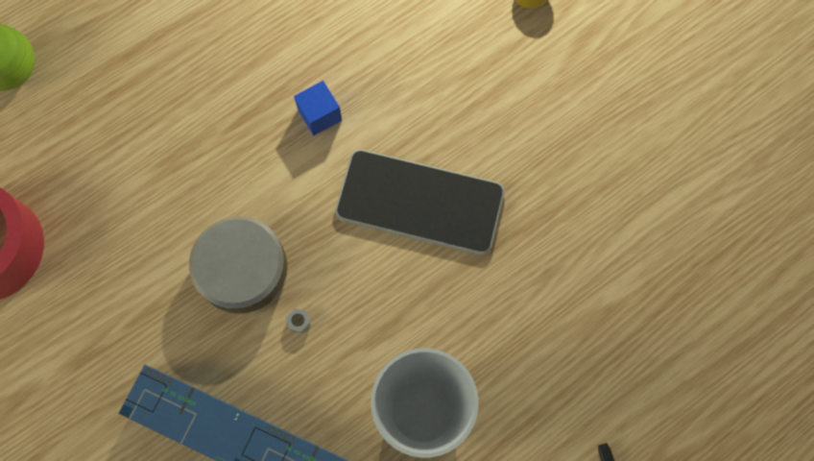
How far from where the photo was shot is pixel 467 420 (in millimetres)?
682

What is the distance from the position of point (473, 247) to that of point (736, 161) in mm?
271

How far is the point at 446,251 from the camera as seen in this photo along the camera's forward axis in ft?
2.656

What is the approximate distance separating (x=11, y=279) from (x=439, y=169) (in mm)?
402

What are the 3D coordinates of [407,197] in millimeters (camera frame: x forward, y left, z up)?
(815, 0, 31)

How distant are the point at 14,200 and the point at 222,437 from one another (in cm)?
28.6

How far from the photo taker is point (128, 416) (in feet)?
2.400

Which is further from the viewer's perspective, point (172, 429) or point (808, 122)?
point (808, 122)

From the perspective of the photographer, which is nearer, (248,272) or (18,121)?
(248,272)

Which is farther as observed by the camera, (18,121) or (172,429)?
(18,121)

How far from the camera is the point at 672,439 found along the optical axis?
2.502 ft

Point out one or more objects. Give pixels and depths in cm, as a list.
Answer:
- cup (424, 402): 76.7 cm
- can (238, 264): 77.0 cm

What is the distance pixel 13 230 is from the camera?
2.509 feet

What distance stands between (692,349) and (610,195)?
0.526 ft

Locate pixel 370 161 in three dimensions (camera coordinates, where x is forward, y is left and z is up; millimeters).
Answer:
(825, 35, 66)

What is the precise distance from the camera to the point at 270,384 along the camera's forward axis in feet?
2.544

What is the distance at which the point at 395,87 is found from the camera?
2.807 ft

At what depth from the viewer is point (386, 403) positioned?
0.728 metres
